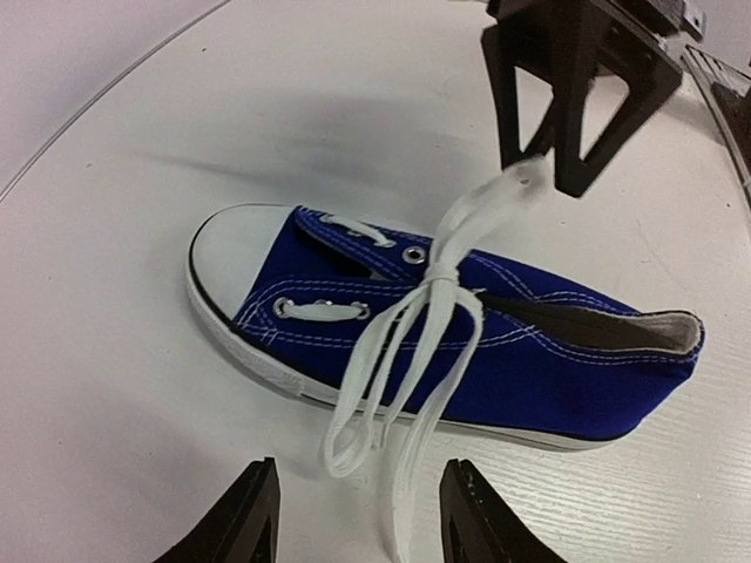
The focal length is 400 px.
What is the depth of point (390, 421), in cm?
17.4
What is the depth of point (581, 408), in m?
0.145
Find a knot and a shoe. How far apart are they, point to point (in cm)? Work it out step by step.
Knot: pixel (439, 270), depth ≈ 15.2 cm
Shoe: pixel (356, 316), depth ≈ 16.9 cm
Offset across the image ≈ 3.8 cm
Depth offset = 16.9 - 15.2 = 1.7 cm
Straight-line distance = sqrt(offset across the image^2 + depth offset^2) = sqrt(3.8^2 + 1.7^2) = 4.2 cm
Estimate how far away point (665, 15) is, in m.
0.110
